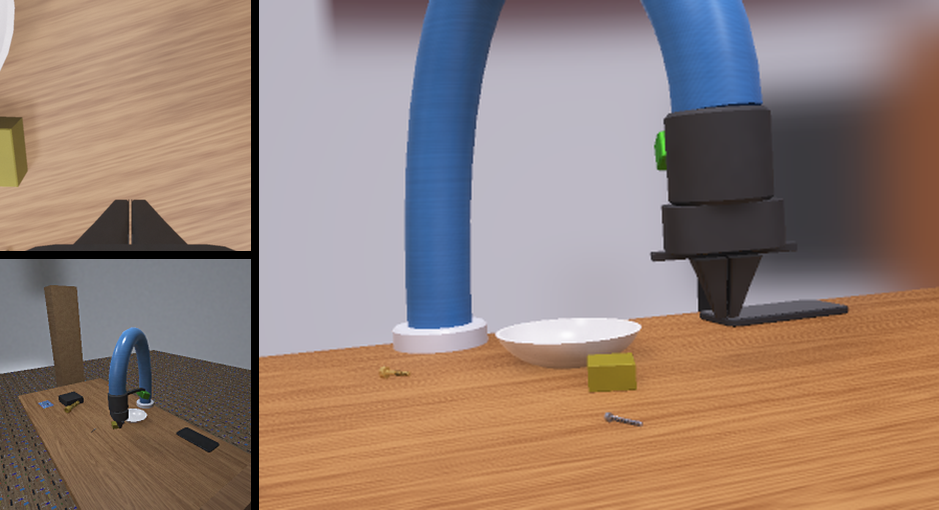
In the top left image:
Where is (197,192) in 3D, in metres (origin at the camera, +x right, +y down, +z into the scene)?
(0.051, 0.047, 0.191)

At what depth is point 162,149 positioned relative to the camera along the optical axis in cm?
17.8

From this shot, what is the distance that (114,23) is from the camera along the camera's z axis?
0.147 meters

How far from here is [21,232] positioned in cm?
20.4

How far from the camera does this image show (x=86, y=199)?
192 mm

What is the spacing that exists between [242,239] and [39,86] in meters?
0.186

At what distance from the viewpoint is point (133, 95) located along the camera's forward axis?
163 millimetres

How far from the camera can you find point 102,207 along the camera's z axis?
195 mm

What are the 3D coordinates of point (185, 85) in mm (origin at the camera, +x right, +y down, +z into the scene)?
(36, -24, 161)

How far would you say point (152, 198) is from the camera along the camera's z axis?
19.3 cm

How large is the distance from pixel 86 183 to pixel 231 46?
127 mm

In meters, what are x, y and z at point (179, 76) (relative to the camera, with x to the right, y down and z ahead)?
(0.032, -0.029, 0.159)

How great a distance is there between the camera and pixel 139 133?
0.173 metres

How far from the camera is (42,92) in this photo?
0.162 m
